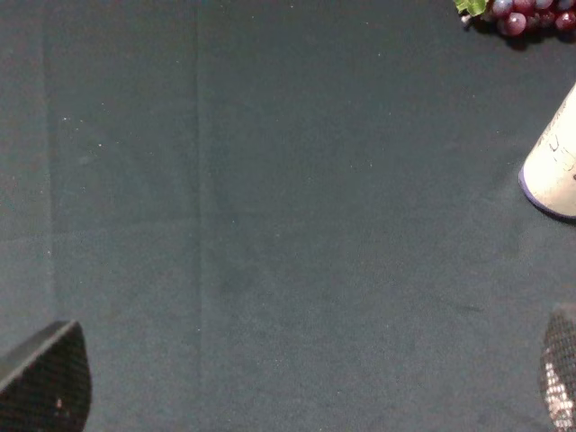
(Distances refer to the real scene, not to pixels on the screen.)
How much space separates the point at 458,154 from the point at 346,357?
7.36 inches

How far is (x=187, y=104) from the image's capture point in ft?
1.449

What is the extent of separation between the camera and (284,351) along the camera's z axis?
1.125 ft

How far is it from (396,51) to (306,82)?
0.291ft

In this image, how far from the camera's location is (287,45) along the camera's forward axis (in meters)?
0.481

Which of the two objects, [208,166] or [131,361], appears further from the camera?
[208,166]

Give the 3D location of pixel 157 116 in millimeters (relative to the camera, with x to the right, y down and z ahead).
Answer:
(-103, -76, 434)

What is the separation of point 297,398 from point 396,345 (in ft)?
0.234

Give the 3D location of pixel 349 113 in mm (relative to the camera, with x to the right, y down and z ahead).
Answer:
(50, -80, 444)

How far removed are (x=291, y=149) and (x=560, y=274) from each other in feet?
0.689

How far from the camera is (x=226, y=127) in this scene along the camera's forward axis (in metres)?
0.432

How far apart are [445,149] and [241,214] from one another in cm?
16.9

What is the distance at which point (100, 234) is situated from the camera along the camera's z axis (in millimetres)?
379

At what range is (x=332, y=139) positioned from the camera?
43.0 centimetres

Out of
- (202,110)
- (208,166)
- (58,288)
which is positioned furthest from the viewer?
(202,110)

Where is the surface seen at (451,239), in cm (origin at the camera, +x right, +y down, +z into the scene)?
(11.6, 1.9, 38.9)

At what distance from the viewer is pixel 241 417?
323 millimetres

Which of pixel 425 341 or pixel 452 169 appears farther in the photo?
pixel 452 169

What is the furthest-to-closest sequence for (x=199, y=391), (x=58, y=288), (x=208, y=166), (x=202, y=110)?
(x=202, y=110), (x=208, y=166), (x=58, y=288), (x=199, y=391)

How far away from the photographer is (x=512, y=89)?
46.6 cm

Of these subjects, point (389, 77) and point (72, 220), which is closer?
point (72, 220)

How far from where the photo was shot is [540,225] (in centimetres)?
39.8

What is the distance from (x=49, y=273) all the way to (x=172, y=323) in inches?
3.53
